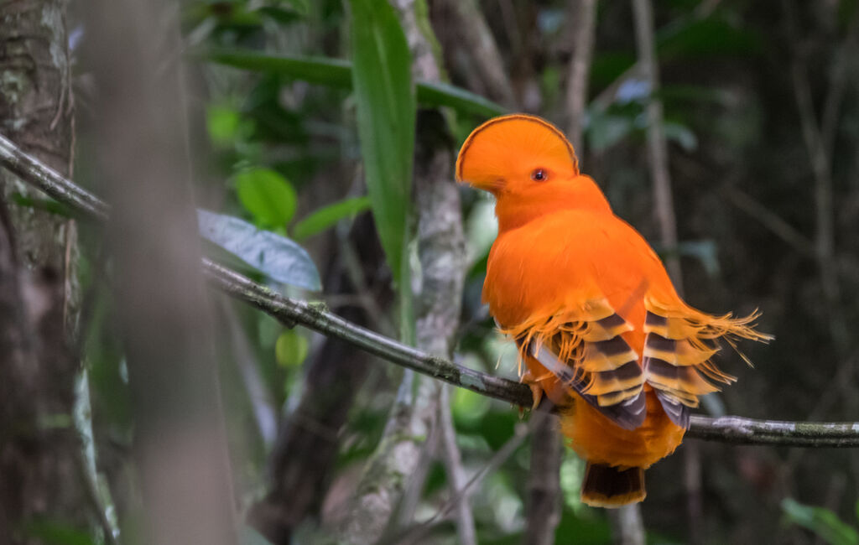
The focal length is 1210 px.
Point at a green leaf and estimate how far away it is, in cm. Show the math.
Pixel: (344, 79)
Edges: (210, 53), (506, 110)
Span in pixels = √((506 − 210)² + (110 − 53)²) = 301 px
Actual span ≈ 21.0 cm
Distance from the camera = focal length × actual span / span in pixels = 1210 × 21.0 / 301 = 84.4 cm
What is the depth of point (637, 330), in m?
0.683
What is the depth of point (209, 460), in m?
0.408
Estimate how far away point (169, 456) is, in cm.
40.6
